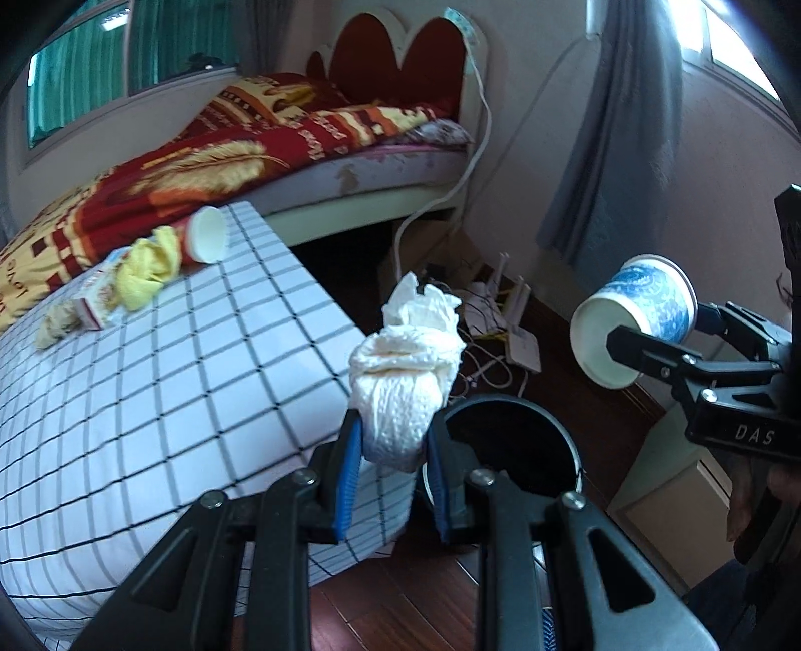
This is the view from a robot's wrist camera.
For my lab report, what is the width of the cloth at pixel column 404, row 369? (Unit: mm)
It measures about 42 millimetres.
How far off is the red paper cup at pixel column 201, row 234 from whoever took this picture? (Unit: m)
Around 0.29 metres.
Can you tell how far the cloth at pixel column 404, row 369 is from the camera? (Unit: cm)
Its depth is about 12 centimetres.
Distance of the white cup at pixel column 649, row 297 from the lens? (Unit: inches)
The depth is 5 inches.
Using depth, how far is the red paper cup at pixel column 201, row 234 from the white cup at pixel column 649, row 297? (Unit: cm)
Straight line: 41 centimetres.
